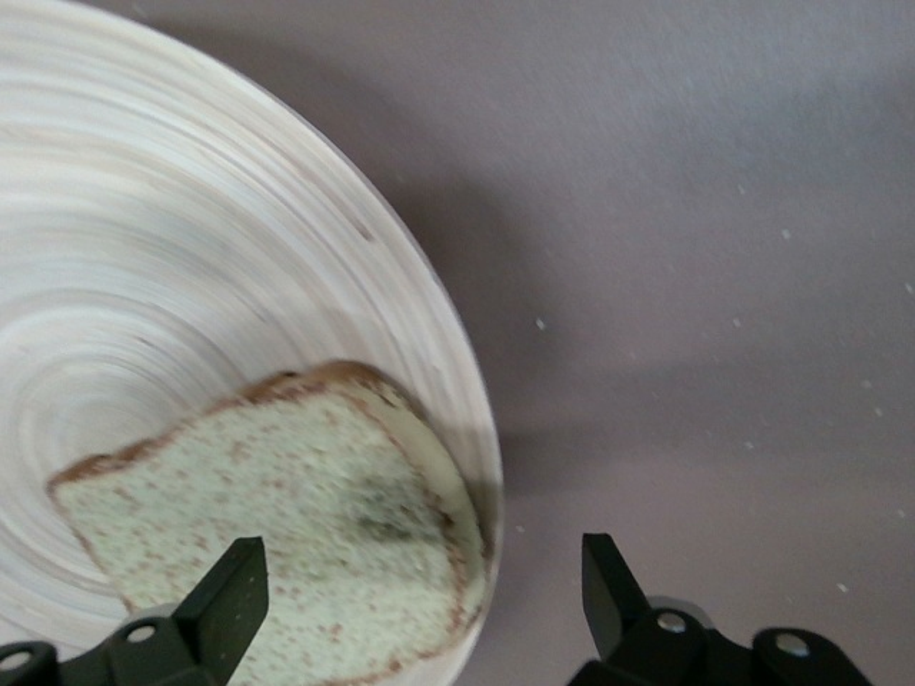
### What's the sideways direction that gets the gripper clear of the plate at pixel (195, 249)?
right

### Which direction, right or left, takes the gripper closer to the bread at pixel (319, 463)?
left

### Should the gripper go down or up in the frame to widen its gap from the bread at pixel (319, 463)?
down

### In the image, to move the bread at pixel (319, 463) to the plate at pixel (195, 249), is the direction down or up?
up

